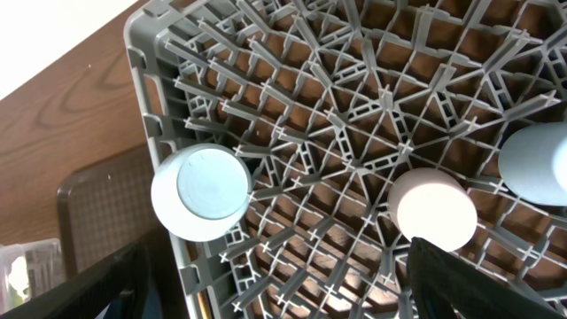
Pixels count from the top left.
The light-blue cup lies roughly 9.5 in from the fingertips.
